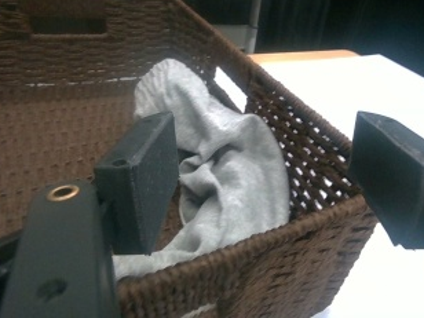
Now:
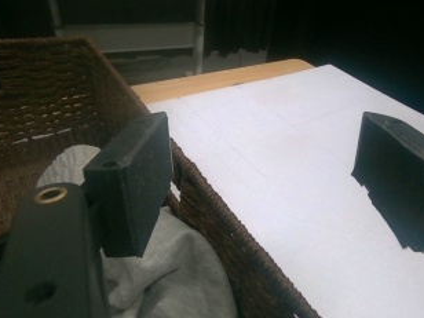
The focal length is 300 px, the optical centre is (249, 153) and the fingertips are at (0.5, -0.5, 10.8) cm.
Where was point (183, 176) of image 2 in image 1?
[252, 78]
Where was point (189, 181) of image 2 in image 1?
[258, 81]
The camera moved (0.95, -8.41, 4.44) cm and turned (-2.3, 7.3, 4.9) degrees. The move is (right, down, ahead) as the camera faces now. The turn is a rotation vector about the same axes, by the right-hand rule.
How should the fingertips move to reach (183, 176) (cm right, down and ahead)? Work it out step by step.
In image 1: (252, 78)
Lens distortion: small
Without the rotation = (252, 78) rotated by (2.3, -7.3, -4.9) degrees = (206, 66)
Shift in y = 66 - 176 = -110 px
Pixels from centre = 66 - 153 = -87 px
Depth = (focal length * move down - pixels from centre * move ahead) / shift = (300 * (-8.41) - (-87) * 4.44) / (-110) = (-2523 - (-386.28)) / (-110) = -2136.72 / (-110) = 19.4 cm
Right of the camera = (x - centre x) * depth / focal length = (183 - 249) * 19.4 / 300 = -4.3 cm
Down from the camera = (y - centre y) * depth / focal length = (176 - 153) * 19.4 / 300 = 1.5 cm
Offset = (right, down, depth) - fingertips = (-4.3, 1.5, 19.4) - (0.5, -0.5, 10.8) = (-4.8, 2.0, 8.6) cm
Between the fingers? no
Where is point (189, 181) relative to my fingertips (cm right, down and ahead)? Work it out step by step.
In image 1: (258, 81)
Lens distortion: small
Without the rotation = (258, 81) rotated by (2.3, -7.3, -4.9) degrees = (213, 69)
Shift in y = 69 - 181 = -112 px
Pixels from centre = 69 - 153 = -84 px
Depth = (focal length * move down - pixels from centre * move ahead) / shift = (300 * (-8.41) - (-84) * 4.44) / (-112) = (-2523 - (-372.96)) / (-112) = -2150.04 / (-112) = 19.2 cm
Right of the camera = (x - centre x) * depth / focal length = (189 - 249) * 19.2 / 300 = -3.8 cm
Down from the camera = (y - centre y) * depth / focal length = (181 - 153) * 19.2 / 300 = 1.8 cm
Offset = (right, down, depth) - fingertips = (-3.8, 1.8, 19.2) - (0.5, -0.5, 10.8) = (-4.3, 2.3, 8.4) cm
Between the fingers? no
